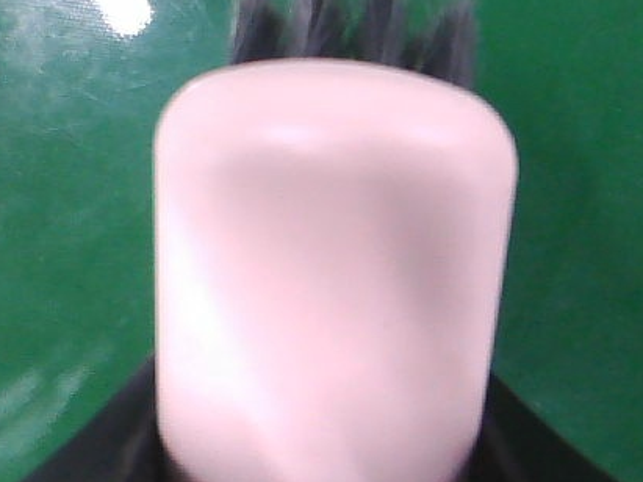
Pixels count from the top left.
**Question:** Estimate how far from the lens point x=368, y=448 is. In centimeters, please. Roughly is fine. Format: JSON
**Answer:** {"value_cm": 9}

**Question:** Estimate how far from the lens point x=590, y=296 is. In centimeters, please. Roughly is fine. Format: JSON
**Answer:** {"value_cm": 23}

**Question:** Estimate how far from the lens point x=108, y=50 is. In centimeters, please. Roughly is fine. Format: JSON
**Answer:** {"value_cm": 21}

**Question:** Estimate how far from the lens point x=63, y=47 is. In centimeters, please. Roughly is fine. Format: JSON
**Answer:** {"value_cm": 21}

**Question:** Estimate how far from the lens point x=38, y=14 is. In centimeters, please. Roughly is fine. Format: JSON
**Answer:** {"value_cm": 21}

